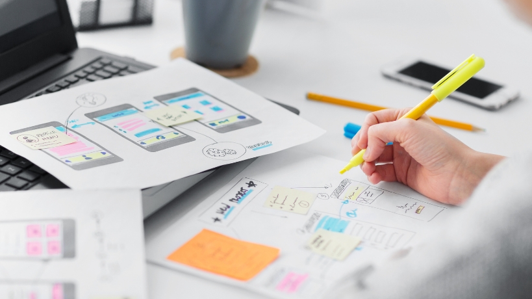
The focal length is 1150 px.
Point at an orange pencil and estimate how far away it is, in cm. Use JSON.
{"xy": [382, 108], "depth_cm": 104.3}
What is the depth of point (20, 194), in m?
0.845
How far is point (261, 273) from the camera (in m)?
0.814
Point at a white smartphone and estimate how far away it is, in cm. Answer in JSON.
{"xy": [462, 93], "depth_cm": 106.9}
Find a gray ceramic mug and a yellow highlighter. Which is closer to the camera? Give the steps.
Gray ceramic mug: pixel (221, 7), depth: about 107.7 cm
Yellow highlighter: pixel (435, 95), depth: about 92.5 cm
Comparison: 92.5 < 107.7
Answer: yellow highlighter
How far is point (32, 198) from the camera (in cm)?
84.2
